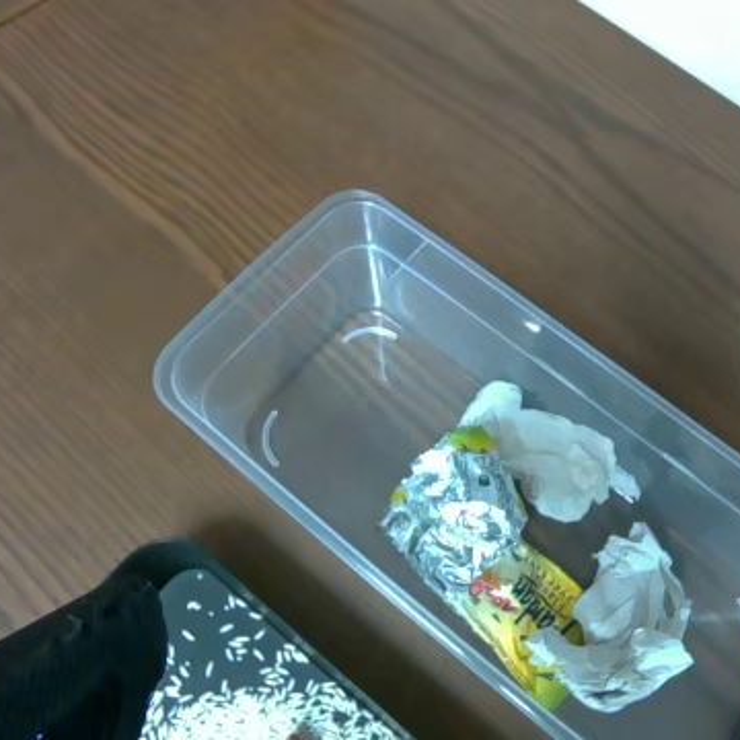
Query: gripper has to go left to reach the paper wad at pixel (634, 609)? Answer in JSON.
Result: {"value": false}
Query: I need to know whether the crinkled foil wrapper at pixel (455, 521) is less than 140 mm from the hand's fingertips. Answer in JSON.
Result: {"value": false}
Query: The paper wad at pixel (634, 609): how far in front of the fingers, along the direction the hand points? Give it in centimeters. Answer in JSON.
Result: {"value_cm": 16.5}
